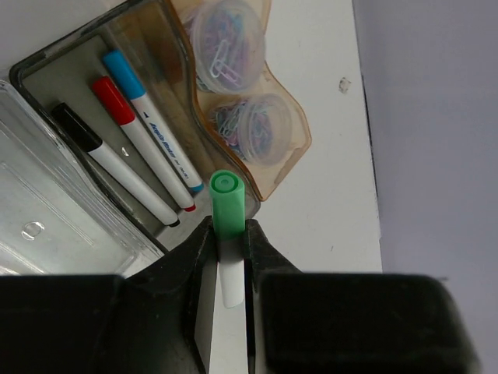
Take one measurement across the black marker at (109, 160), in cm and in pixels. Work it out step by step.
Actual size: about 11.9 cm
Edges: (55, 106), (173, 225)
Size in the image = sqrt((173 - 55)^2 + (225 - 106)^2) = 168 px
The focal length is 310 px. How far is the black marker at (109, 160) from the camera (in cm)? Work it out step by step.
Depth = focal length * actual size / size in the image = 310 * 11.9 / 168 = 22.0 cm
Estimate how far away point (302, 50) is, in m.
0.339
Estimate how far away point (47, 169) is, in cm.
18.4
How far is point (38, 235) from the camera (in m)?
0.189
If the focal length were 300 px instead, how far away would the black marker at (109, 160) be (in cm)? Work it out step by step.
Depth = focal length * actual size / size in the image = 300 * 11.9 / 168 = 21.2 cm
